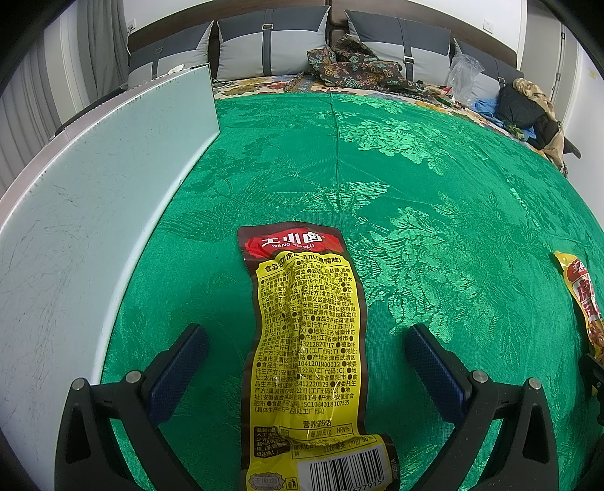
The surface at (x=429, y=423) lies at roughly 80 millimetres from the camera.
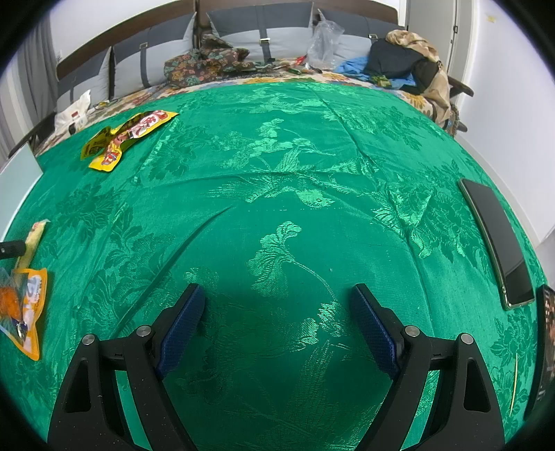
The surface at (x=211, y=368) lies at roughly 92 millimetres from the camera.
